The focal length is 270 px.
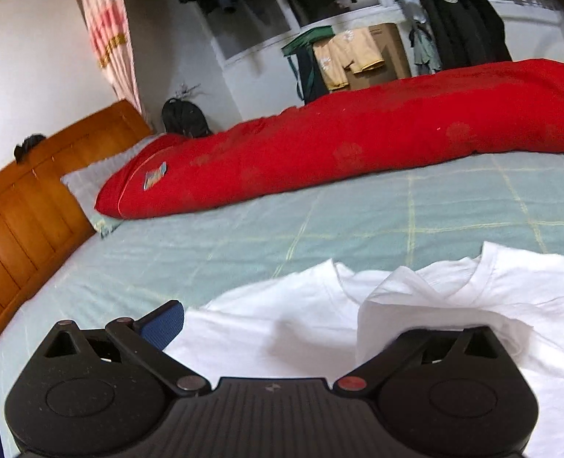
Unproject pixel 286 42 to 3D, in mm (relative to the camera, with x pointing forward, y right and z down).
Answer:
(1822, 47, -1504)

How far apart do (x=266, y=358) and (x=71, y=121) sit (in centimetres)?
152.6

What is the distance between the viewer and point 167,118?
5.133 ft

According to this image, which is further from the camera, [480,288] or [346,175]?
[346,175]

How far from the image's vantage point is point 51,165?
2.970 feet

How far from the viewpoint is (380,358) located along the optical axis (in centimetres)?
6.7

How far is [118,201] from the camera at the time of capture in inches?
34.58

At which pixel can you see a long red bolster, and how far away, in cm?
[355,143], 43.0 cm

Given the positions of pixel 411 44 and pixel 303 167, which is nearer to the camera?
pixel 303 167

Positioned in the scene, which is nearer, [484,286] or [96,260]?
[484,286]

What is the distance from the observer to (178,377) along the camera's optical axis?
0.191 feet

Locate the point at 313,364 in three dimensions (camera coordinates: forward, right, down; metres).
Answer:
(0.197, 0.025, 0.107)

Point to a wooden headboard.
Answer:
(33, 209)

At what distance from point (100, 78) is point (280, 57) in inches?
54.42

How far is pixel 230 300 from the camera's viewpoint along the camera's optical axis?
303 mm

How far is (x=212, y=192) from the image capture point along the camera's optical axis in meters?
0.593

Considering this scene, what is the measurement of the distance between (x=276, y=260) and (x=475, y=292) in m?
0.241

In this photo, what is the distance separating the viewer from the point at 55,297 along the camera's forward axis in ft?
1.985

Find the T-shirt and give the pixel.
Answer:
(519, 282)

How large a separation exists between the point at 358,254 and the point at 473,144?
0.283 m
